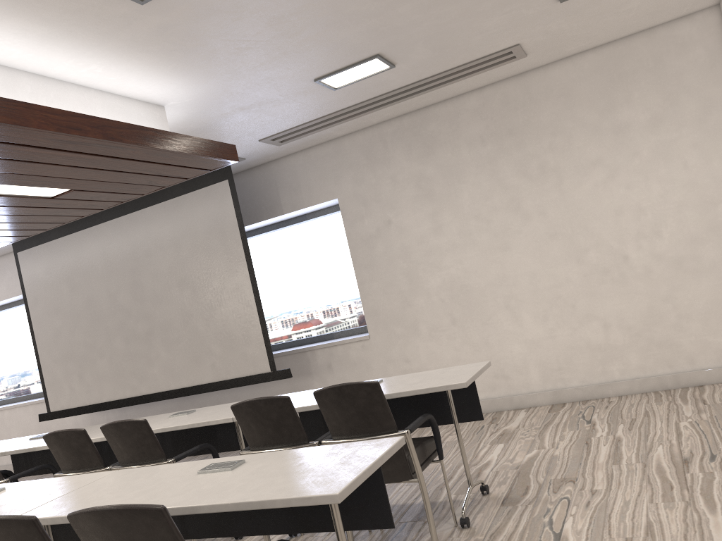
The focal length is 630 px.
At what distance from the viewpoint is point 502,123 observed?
5.63m

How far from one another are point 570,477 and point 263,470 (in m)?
2.18

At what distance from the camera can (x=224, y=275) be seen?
20.3 feet

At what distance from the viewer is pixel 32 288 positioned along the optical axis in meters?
7.33

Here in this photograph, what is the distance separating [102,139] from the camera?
3.35 m

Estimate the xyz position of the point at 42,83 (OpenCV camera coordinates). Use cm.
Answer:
(-176, -104, 346)

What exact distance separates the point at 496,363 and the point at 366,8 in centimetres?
346

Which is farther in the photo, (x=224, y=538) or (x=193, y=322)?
(x=193, y=322)

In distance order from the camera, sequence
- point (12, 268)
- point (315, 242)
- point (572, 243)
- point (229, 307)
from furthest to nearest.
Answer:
1. point (12, 268)
2. point (315, 242)
3. point (229, 307)
4. point (572, 243)

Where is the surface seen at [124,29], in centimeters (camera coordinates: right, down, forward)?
(-120, -123, 318)

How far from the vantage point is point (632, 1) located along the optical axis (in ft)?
14.5

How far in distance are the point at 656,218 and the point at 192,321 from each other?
4446mm

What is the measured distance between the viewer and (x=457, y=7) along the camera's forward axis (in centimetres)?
383

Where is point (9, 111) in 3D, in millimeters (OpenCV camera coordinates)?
(-1609, -729, 2862)

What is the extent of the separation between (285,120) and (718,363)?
4082mm

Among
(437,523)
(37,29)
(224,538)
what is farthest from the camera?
(224,538)

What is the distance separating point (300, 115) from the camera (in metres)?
5.29

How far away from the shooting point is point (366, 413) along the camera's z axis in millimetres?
3105

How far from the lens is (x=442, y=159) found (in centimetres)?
587

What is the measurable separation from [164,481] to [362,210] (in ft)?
13.3

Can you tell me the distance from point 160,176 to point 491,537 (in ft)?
10.3

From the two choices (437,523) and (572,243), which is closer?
(437,523)

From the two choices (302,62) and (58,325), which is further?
(58,325)
